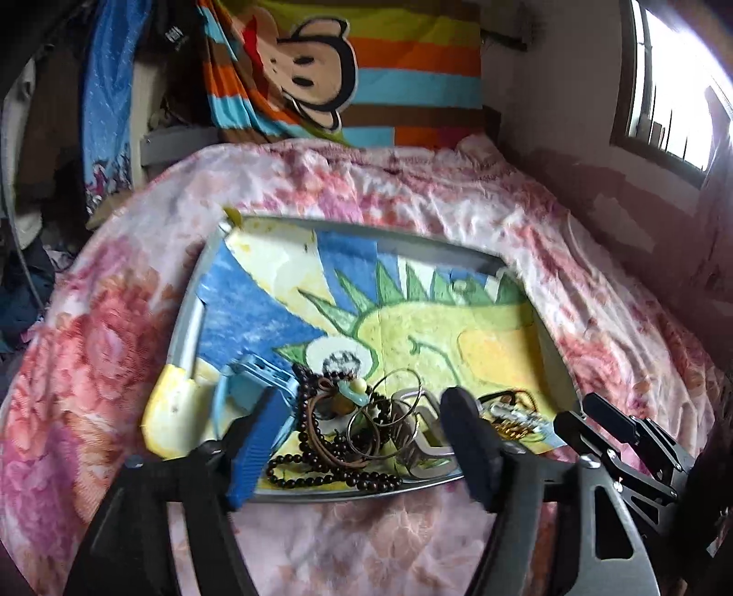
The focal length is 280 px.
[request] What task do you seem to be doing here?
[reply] Picking up or sorting small accessories
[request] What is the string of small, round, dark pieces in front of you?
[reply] It looks like a string of dark beads, such as a necklace or bracelet.
[request] closest to cam between the blue hair clip located at (257,372) and the striped monkey cloth located at (367,83)?
[reply] the blue hair clip
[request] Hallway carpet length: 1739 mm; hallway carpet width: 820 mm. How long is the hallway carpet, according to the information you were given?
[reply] 1739 mm
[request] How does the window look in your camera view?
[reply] It is overexposed, with bright daylight washing out most of the view outside.
